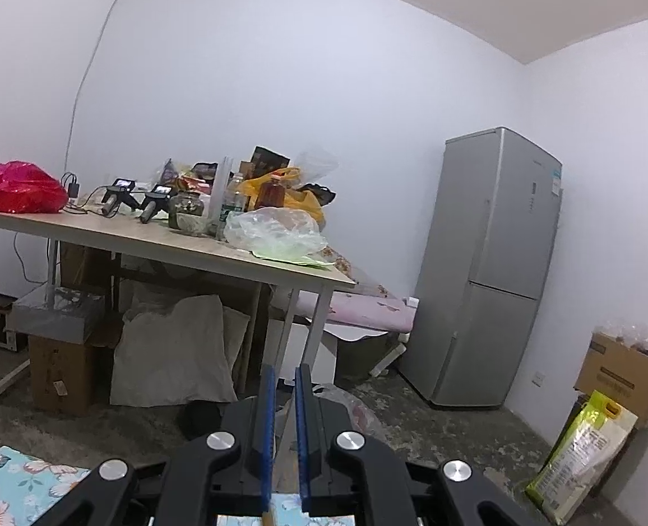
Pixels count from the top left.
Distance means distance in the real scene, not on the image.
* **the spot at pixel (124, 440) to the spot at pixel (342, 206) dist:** 1.7m.
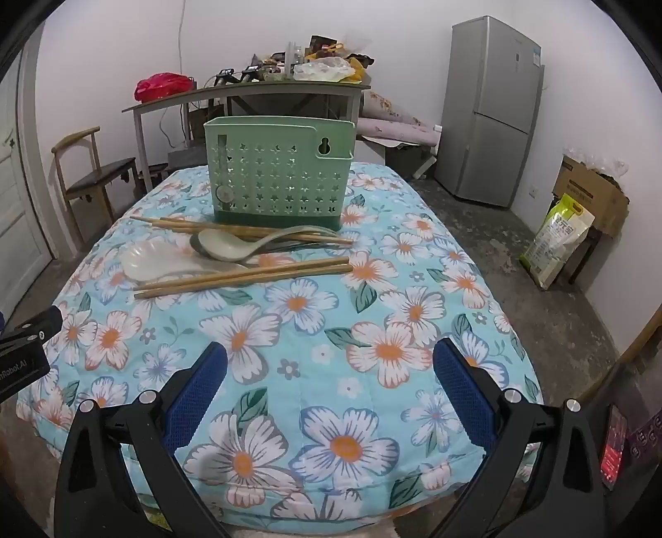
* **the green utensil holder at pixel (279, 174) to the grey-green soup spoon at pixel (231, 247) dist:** 0.1m.
